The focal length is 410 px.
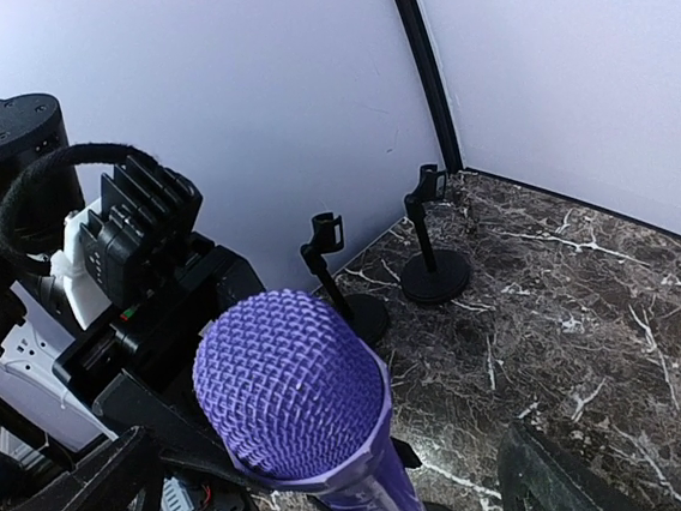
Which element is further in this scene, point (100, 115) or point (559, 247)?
point (559, 247)

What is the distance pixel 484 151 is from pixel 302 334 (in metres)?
0.819

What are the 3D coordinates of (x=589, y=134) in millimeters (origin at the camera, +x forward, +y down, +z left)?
(579, -197, -415)

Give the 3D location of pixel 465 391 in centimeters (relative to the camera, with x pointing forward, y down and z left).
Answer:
(48.7, 17.3, -15.9)

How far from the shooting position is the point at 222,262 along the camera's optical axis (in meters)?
0.192

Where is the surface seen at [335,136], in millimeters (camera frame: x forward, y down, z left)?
(712, -212, 9)

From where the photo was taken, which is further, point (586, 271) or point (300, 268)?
point (300, 268)

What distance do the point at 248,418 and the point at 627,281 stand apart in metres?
0.605

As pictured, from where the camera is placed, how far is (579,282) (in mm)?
536

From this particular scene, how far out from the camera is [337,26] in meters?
0.638

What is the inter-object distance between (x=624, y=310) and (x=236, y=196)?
608 millimetres

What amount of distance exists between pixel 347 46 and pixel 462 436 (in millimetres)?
637

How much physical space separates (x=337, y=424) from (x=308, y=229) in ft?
2.180

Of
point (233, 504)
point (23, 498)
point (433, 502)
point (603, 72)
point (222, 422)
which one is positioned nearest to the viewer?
point (222, 422)

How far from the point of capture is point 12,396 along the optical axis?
50.5 centimetres

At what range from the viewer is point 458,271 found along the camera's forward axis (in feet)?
2.051

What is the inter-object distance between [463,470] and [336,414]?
411mm

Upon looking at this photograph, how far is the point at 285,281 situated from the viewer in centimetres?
75.3

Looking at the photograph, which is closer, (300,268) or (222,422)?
(222,422)

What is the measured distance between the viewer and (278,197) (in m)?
0.687

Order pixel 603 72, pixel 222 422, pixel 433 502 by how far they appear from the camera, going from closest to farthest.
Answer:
1. pixel 222 422
2. pixel 433 502
3. pixel 603 72

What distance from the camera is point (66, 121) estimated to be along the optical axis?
1.484 feet

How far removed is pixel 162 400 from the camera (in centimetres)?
14.5
